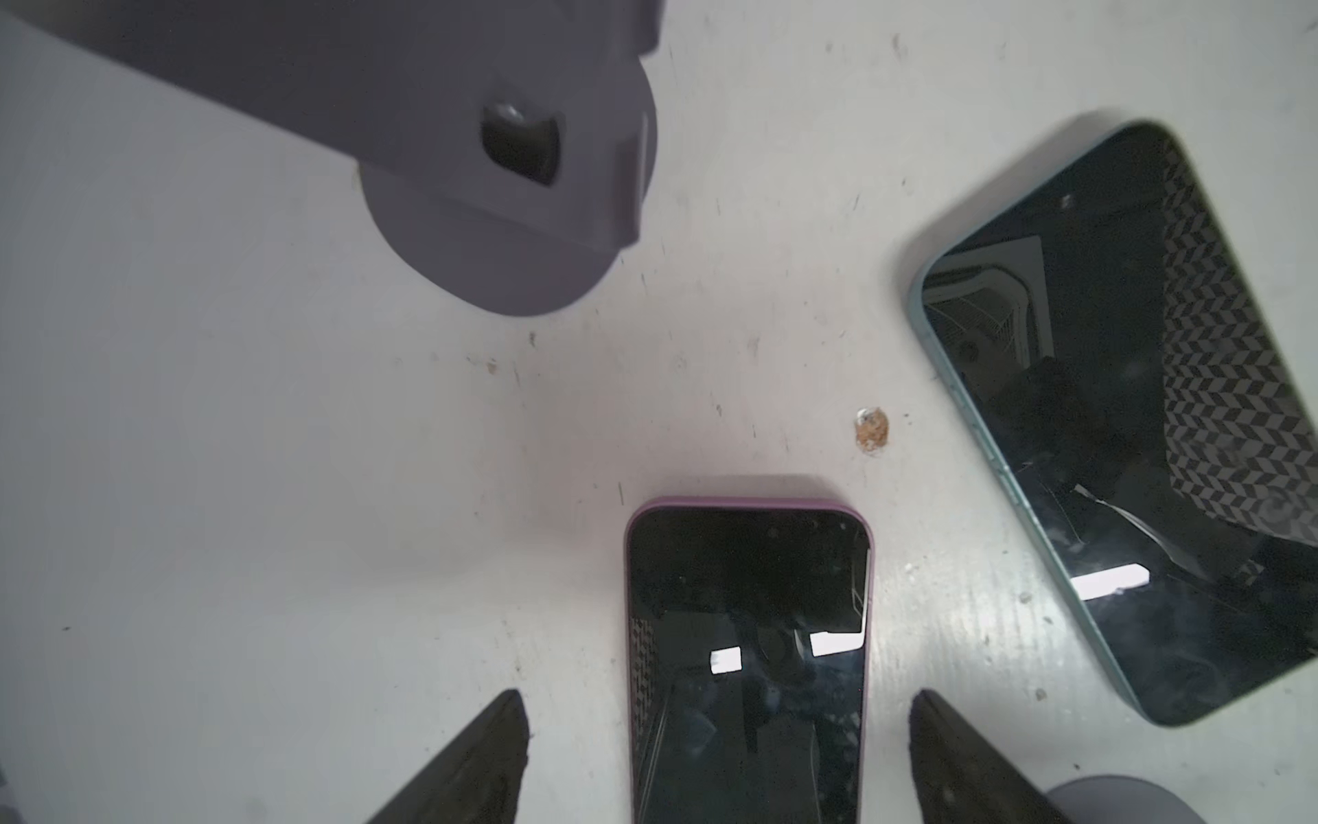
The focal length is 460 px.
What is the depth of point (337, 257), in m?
0.142
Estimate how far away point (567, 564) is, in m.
0.148
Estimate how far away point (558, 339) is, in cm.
14.1
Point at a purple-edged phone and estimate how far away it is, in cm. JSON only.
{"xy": [749, 643], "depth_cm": 14.1}
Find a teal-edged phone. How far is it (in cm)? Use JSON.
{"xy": [1141, 428], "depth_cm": 12.8}
